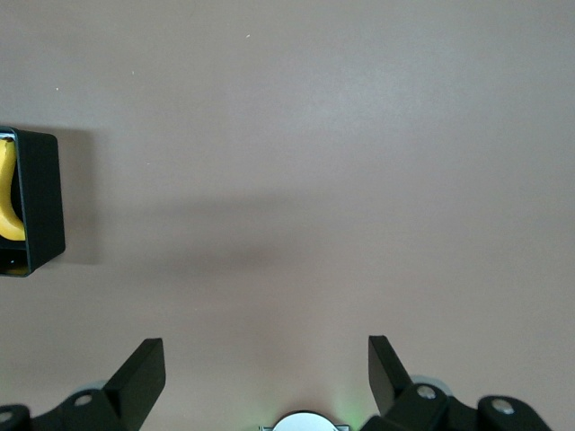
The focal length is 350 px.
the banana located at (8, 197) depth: 60.4cm
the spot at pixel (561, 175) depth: 59.0cm
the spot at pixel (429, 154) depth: 59.4cm
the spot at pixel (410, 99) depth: 57.7cm
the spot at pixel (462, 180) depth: 60.0cm
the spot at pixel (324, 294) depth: 65.6cm
